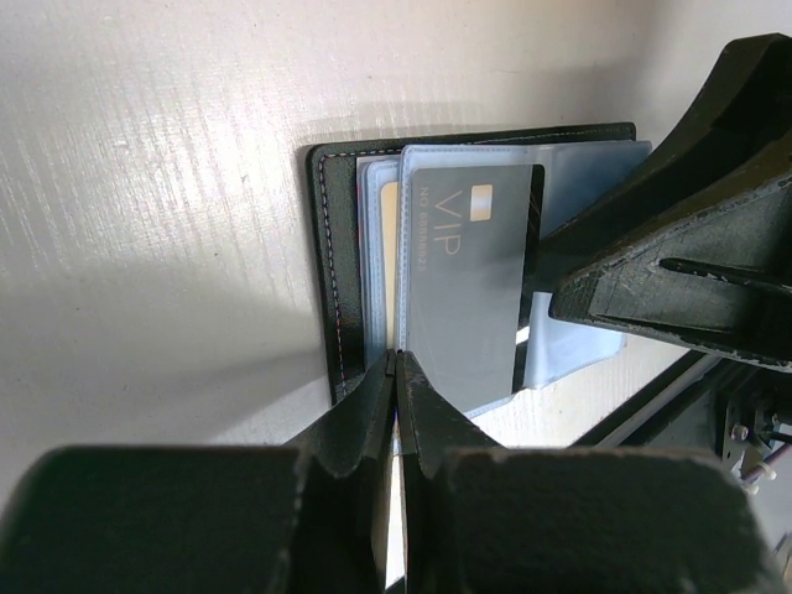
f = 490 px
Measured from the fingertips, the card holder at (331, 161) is 61 millimeters away.
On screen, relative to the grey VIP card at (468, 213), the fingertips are lower.
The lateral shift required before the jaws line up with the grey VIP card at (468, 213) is 23 millimeters right.
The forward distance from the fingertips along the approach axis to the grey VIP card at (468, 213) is 35 millimeters.
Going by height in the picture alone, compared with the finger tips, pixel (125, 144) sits higher.
